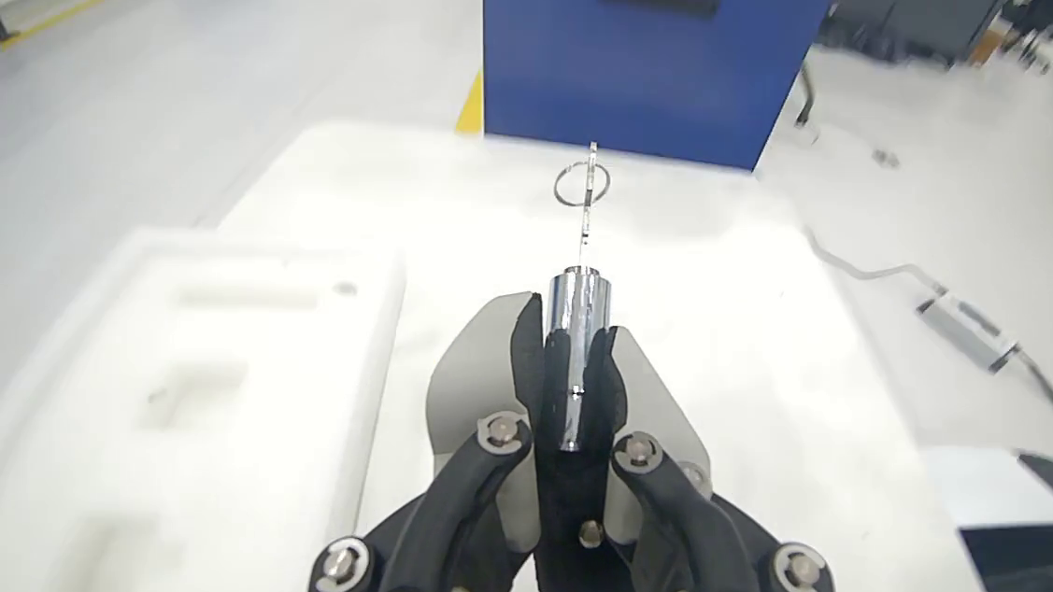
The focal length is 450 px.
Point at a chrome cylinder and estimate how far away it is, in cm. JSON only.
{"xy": [579, 296], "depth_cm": 12.6}
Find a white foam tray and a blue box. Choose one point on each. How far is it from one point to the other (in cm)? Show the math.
White foam tray: at (189, 429), depth ≈ 24.3 cm
Blue box: at (633, 29), depth ≈ 52.6 cm
Offset in the image plane ≈ 51.2 cm
Depth offset = 52.6 − 24.3 = 28.3 cm
Straight-line distance = √(offset in the image plane² + depth offset²) = √(51.2² + 28.3²) = 58.5 cm
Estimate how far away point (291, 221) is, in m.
0.412
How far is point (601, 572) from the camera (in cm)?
10.3
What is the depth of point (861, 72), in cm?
313.3
